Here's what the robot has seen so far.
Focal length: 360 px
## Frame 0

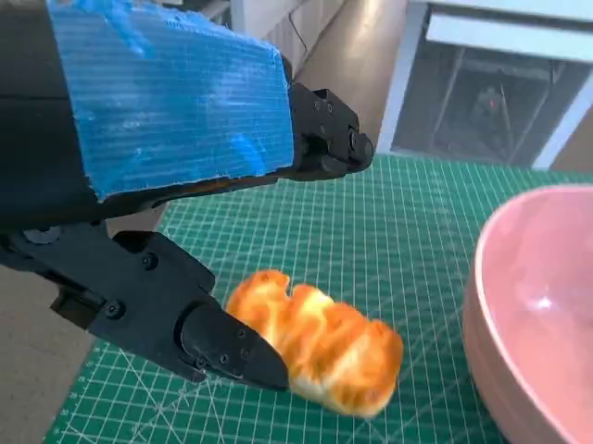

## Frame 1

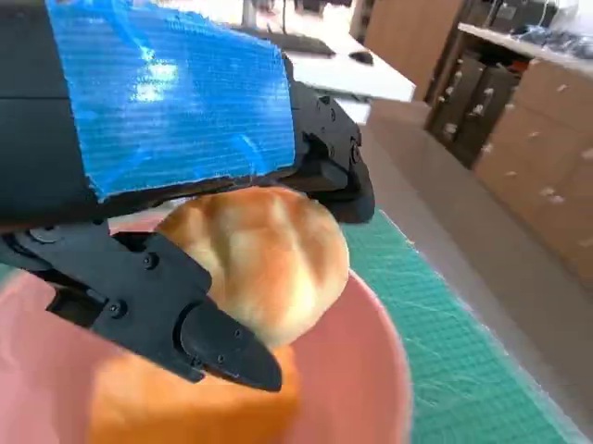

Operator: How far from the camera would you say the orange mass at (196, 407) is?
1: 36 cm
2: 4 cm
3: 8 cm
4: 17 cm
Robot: 4
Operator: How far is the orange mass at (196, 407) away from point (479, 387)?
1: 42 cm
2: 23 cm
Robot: 2
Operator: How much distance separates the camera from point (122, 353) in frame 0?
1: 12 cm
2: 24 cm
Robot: 2
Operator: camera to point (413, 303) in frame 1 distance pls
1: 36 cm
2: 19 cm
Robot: 1
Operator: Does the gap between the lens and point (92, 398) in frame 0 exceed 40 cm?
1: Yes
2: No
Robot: 2
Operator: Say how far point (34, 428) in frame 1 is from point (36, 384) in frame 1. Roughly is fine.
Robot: 2 cm
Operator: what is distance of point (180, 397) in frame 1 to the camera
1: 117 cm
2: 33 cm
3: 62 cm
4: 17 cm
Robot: 4
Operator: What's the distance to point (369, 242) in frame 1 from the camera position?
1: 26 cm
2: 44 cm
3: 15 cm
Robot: 2
